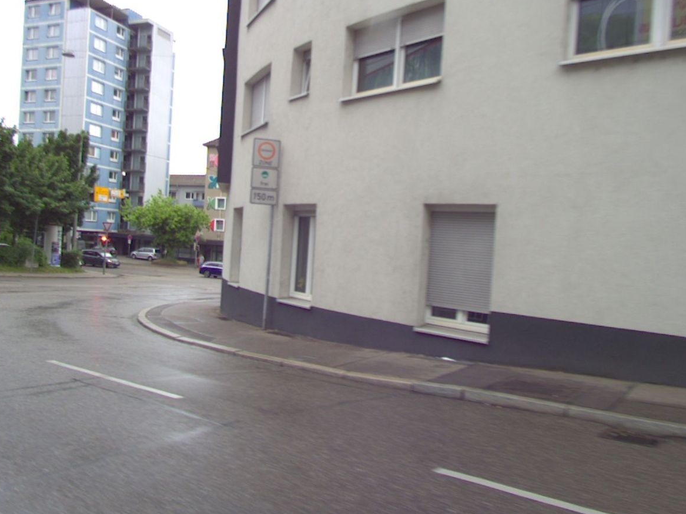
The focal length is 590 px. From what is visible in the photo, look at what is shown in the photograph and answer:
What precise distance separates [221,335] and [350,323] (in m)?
2.78

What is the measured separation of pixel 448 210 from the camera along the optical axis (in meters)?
9.65

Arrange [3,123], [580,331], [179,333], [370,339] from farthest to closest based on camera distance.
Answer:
[3,123]
[179,333]
[370,339]
[580,331]

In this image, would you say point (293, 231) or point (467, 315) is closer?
point (467, 315)

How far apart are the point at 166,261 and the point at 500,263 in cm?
6404

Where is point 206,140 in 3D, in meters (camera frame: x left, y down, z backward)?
(18.00, -14.93, -75.84)

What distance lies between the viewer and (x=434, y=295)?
9777 millimetres

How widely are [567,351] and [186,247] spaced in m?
72.0

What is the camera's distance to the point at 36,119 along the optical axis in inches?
2946

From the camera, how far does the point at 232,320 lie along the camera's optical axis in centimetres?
1429

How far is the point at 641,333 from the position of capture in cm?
768

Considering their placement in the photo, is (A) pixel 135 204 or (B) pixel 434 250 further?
(A) pixel 135 204

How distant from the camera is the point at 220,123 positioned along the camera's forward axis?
16523 millimetres

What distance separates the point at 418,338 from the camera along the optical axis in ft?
31.7

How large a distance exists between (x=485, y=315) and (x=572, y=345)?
67.7 inches

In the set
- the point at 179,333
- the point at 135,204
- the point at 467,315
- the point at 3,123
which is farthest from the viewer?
the point at 135,204

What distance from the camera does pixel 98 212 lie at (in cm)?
7629

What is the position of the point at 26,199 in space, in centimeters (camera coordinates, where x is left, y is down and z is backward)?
(2074, -368, -3684)

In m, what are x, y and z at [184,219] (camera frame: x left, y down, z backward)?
(18.80, -4.31, -67.93)

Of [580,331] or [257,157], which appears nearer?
[580,331]

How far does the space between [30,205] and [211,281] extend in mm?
13252

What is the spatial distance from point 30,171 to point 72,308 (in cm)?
2577

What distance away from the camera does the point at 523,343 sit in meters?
8.62
